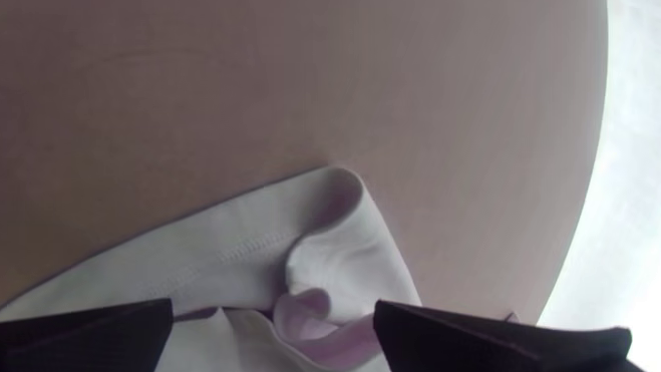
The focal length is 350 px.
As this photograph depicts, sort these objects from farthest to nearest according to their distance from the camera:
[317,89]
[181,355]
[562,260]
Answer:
1. [562,260]
2. [181,355]
3. [317,89]

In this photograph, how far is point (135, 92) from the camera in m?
0.09

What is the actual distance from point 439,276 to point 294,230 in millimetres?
125

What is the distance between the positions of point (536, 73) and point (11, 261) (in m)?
0.26

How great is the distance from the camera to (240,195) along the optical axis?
119 mm

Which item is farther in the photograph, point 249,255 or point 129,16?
point 249,255

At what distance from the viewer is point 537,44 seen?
15.7cm

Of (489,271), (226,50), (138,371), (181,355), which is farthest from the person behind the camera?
(489,271)

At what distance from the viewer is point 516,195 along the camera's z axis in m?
0.22

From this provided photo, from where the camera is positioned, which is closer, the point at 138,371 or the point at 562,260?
the point at 138,371

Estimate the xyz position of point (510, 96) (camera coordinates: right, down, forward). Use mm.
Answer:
(97, -49, 164)

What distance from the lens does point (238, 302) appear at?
0.14 m

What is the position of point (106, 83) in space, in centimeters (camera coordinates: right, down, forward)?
(-6.1, -3.1, 7.9)

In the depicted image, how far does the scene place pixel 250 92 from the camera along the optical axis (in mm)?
102

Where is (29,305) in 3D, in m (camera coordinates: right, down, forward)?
(-0.118, 0.046, 0.093)

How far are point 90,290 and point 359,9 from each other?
0.14 meters

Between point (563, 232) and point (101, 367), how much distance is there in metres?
0.42

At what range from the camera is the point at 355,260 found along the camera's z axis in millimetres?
157

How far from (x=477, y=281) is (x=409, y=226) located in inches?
5.07

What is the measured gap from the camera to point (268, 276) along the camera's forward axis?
0.472 ft

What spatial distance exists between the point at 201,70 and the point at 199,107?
0.01 meters

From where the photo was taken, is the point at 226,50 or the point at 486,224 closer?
the point at 226,50

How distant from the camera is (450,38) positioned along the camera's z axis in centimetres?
12.8
